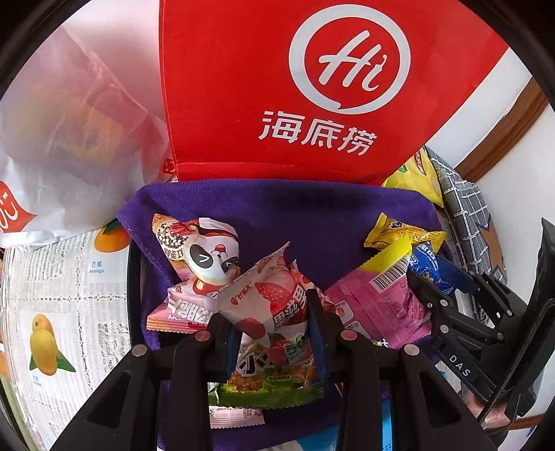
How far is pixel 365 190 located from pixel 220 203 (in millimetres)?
149

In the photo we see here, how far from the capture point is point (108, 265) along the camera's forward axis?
0.148 metres

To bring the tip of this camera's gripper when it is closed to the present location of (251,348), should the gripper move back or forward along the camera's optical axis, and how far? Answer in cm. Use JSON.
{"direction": "back", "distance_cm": 2.7}

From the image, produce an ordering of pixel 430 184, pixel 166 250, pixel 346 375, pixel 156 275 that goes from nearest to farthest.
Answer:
pixel 346 375
pixel 166 250
pixel 156 275
pixel 430 184

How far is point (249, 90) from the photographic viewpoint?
0.342 feet

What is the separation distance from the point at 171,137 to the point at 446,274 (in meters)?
0.267

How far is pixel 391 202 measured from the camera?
0.760ft

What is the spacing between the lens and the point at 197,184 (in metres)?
0.162

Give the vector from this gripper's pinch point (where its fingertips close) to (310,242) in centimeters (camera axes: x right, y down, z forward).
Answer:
(3.6, -3.4, 7.1)

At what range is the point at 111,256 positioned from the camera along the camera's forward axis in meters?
0.152

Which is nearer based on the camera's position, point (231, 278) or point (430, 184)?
point (231, 278)

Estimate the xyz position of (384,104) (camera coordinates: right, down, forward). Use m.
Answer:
(0.081, -0.100, 0.116)

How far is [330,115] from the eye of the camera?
128 millimetres

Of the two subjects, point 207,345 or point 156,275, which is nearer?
point 207,345

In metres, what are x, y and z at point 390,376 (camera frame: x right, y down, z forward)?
(0.044, 0.052, 0.061)

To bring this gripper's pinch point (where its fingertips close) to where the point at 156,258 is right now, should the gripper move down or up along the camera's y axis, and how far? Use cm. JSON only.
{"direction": "up", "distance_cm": 2.2}

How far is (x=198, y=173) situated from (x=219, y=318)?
12.5cm

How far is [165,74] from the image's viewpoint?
80 millimetres

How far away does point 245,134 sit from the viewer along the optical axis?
138 mm

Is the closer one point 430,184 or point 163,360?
point 163,360

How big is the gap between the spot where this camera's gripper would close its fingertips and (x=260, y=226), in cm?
8.1

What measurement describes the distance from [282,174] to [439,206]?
309 millimetres

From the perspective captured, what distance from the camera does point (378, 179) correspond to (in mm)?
206

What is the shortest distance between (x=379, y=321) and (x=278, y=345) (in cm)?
7.7

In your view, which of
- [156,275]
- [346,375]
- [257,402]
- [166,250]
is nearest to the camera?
[346,375]

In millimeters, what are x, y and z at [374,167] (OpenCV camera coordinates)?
(99, -73, 184)

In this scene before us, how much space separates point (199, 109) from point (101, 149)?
76mm
